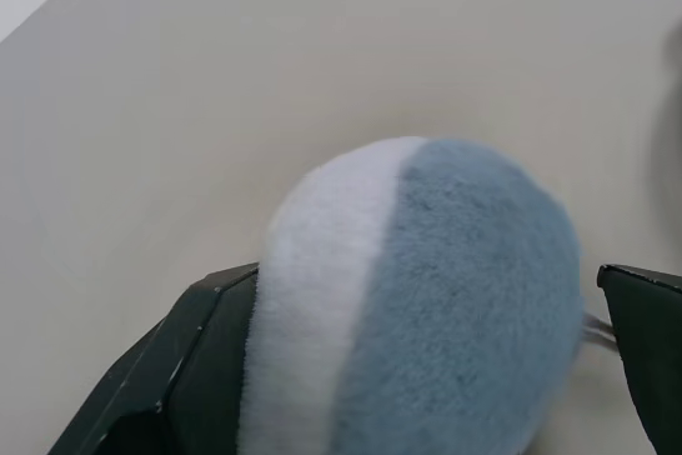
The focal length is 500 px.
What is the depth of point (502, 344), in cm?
8.3
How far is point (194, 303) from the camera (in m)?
0.073
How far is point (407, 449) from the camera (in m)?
0.075
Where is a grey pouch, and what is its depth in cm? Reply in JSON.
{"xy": [420, 325], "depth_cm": 8.1}
